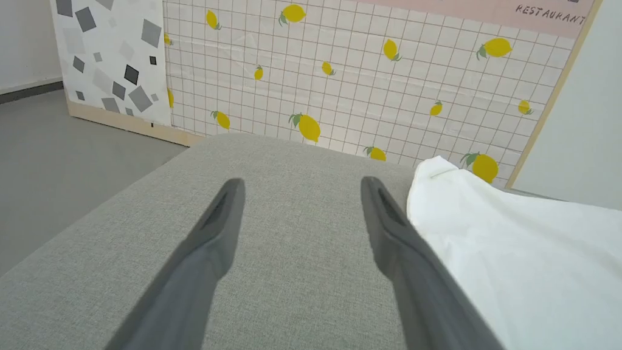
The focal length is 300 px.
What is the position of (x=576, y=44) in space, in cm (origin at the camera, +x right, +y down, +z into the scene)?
(70.9, -35.0, 80.2)

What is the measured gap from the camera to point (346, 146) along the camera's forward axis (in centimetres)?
107.5

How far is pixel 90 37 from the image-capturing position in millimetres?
1092

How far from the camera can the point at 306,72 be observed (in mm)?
987

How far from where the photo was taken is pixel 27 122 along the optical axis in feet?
4.245

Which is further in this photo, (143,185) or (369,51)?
(369,51)

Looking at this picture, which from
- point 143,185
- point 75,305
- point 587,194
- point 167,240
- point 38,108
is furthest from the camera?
point 38,108

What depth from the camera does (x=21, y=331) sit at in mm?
208

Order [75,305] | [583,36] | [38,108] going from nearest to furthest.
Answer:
[75,305], [583,36], [38,108]

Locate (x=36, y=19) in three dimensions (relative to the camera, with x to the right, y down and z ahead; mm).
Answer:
(-1375, -780, 1335)

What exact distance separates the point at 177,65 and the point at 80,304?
1035 millimetres

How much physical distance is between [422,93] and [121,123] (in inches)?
48.78

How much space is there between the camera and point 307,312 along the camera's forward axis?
25.3cm

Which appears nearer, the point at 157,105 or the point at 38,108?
the point at 157,105

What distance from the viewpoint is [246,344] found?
22.5 cm

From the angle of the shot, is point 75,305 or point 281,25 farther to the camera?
point 281,25

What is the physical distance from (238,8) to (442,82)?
0.681 metres

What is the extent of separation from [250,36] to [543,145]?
1087 mm

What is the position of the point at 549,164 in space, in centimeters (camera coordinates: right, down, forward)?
(86.4, -3.9, 111.8)

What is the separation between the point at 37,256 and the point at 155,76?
102.6cm

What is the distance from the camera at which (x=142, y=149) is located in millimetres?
1226

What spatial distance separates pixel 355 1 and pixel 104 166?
1.061 metres

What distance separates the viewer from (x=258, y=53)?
0.993 m
